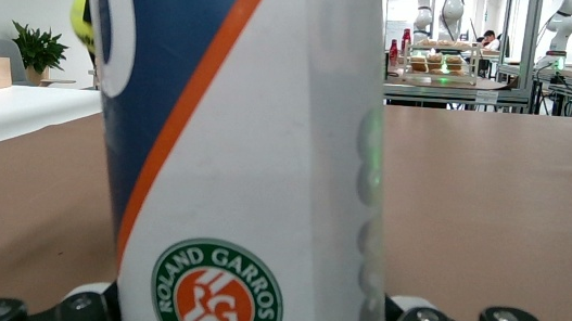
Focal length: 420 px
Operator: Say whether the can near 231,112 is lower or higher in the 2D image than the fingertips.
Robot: higher
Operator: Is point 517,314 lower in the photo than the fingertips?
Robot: yes
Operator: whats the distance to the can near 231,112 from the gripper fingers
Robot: about 104 mm
